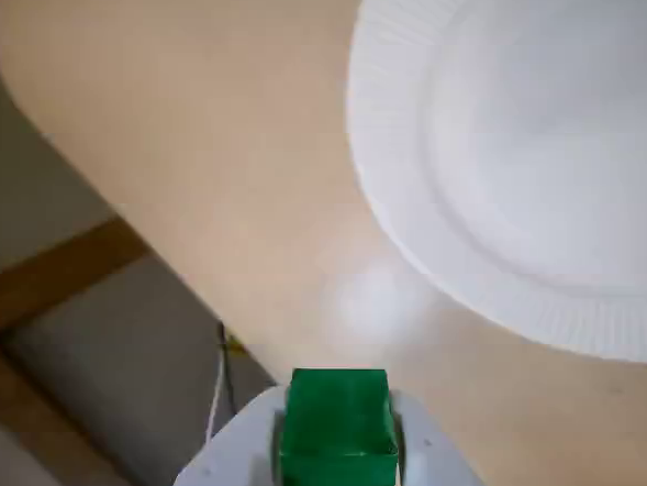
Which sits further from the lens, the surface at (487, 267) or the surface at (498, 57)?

The surface at (487, 267)

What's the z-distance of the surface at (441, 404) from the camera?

24.6 centimeters

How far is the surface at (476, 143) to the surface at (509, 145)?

1.0 centimeters

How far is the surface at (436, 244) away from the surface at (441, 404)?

13.0 centimeters

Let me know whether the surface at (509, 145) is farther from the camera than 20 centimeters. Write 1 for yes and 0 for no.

0

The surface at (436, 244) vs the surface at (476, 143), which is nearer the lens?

The surface at (476, 143)

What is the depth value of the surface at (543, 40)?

12.0 centimeters

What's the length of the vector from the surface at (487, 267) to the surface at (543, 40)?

8.2 centimeters

